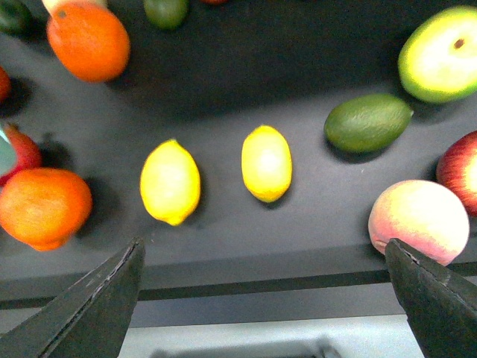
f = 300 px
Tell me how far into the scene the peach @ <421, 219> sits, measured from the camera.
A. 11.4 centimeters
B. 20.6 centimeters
B

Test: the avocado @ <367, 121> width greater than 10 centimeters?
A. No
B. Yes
A

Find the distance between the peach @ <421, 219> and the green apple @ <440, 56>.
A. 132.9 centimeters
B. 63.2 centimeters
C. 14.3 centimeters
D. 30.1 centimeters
C

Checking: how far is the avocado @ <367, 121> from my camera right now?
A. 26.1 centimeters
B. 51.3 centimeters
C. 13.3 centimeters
A

